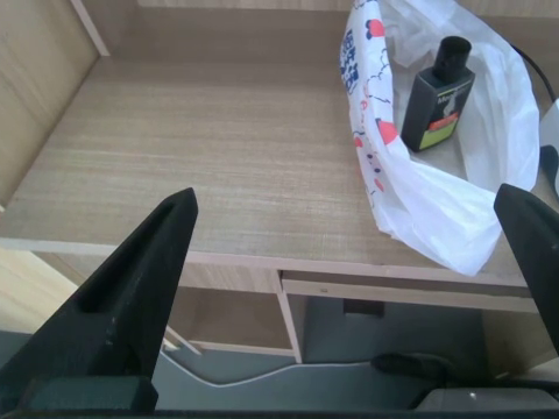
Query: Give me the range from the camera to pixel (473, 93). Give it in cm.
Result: Close to 40.7 centimeters.
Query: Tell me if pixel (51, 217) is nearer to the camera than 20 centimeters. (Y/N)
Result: N.
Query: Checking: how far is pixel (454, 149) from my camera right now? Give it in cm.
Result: About 42.0 centimeters from the camera.
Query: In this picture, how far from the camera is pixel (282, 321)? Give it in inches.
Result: Roughly 34.2 inches from the viewpoint.
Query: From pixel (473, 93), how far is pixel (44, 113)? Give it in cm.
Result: I get 50.3 centimeters.
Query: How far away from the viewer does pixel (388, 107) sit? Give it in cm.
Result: Estimated at 32.5 centimeters.
